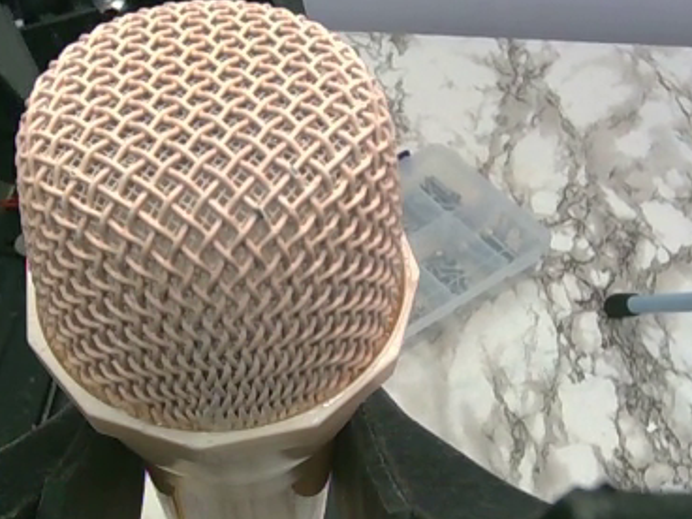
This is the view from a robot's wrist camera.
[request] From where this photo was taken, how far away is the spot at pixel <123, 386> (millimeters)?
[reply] approximately 74 mm
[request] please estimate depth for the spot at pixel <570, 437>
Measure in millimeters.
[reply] approximately 516 mm
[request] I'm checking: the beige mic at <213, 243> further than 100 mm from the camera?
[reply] nope
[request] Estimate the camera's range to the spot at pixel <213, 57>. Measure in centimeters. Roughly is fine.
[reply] approximately 7 cm
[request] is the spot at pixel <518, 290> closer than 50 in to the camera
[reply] yep
